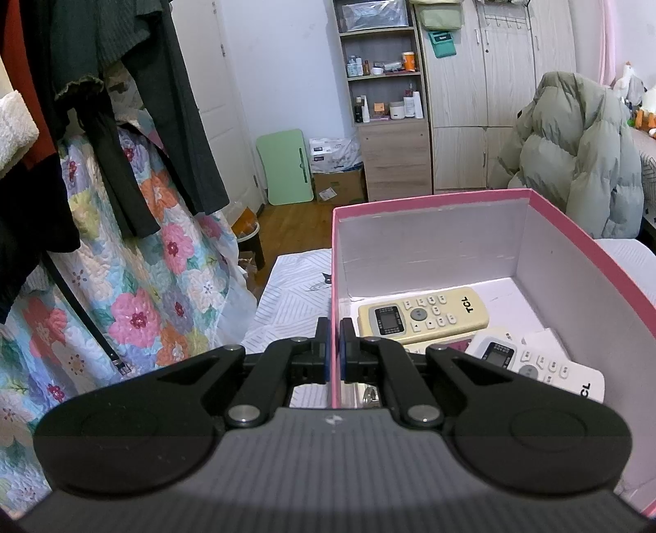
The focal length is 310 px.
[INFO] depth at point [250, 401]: 63 mm
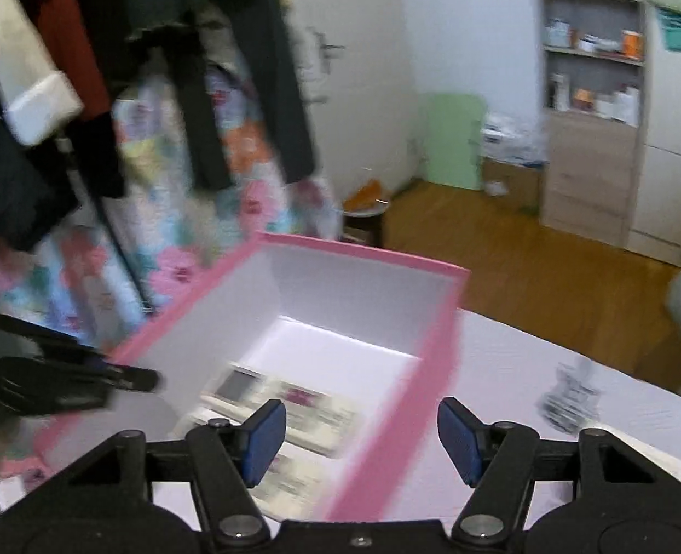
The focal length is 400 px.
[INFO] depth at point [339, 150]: 1928 mm
